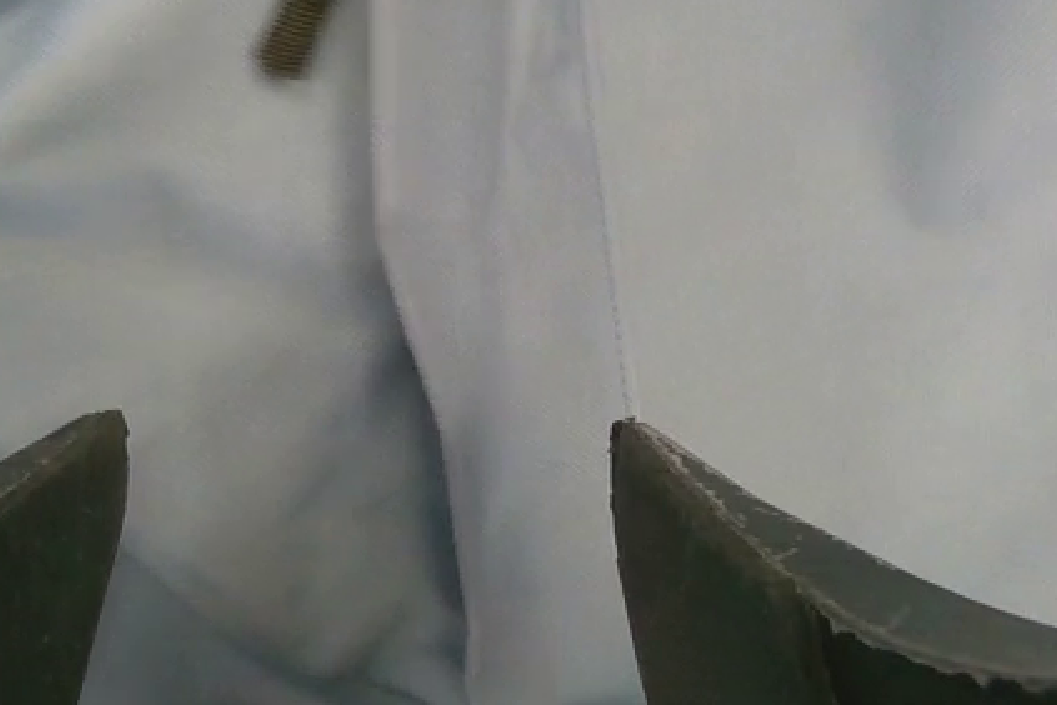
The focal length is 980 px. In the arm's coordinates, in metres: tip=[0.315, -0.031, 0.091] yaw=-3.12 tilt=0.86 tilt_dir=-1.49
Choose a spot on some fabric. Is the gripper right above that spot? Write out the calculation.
Fabric: pixel (748, 111)
Going straight down, the gripper lands at: (386, 418)
Error right in the picture ~ 0.076 m
Error up in the picture ~ 0.064 m
Picture right, in the arm's axes = (cos(yaw), sin(yaw)) = (cos(-3.12), sin(-3.12)) = (-1.000, -0.022)
Picture up, in the arm's axes = (-sin(yaw), cos(yaw)) = (0.022, -1.000)
Move = error right * picture right + error up * picture up = 0.076 * (-1.000, -0.022) + 0.064 * (0.022, -1.000) = (-0.075, -0.066) m
Goal = tip + move = (0.315, -0.031) + (-0.075, -0.066) = (0.240, -0.097) m
Length of the move = sqrt((-0.075)**2 + (-0.066)**2) = 0.100 m
Lined up (within 0.02 m)? 0.100 >= 0.02, so no
